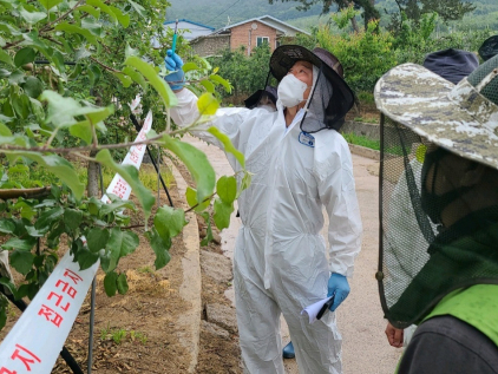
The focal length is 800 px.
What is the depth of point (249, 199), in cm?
254.6
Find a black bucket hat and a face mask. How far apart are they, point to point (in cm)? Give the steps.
Black bucket hat: pixel (327, 70), depth ≈ 248.3 cm
Face mask: pixel (428, 192), depth ≈ 137.8 cm
Difference across the image ≈ 38.3 cm
Depth difference = 248.3 - 137.8 = 110.5 cm
Straight-line distance = sqrt(difference across the image^2 + depth difference^2) = sqrt(38.3^2 + 110.5^2) = 116.9 cm
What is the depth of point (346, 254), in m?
2.43
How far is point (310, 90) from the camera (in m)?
2.60
